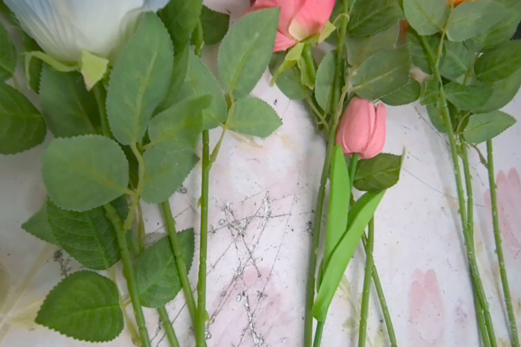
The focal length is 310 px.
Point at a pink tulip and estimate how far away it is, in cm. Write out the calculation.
Location: (362, 129)
Edges: (357, 153), (370, 102)
Apparent span = √((370 - 357)² + (153 - 102)²) = 53 px
Real span ≈ 3.8 cm
Distance = focal length · real span / apparent span = 310 · 3.8 / 53 = 22.2 cm
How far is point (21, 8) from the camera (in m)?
0.127
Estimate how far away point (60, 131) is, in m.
0.158
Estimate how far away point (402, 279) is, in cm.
28.9
